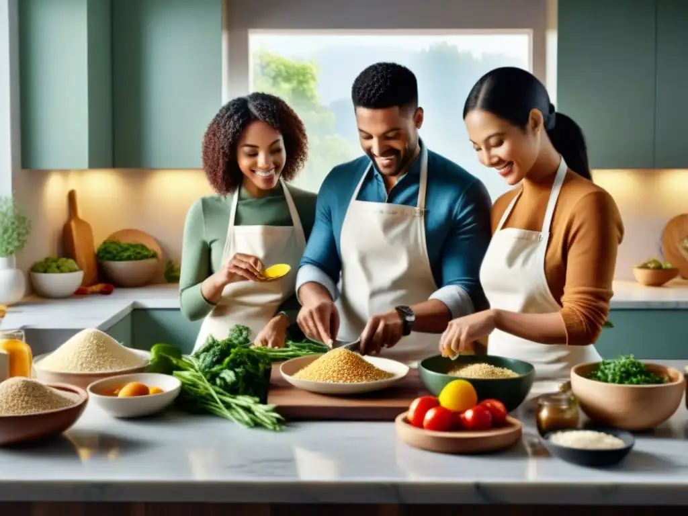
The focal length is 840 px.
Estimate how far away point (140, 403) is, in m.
1.89
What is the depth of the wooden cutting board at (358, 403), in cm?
190.3
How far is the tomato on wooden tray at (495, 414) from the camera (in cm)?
171.3
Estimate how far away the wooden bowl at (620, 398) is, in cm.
175.1
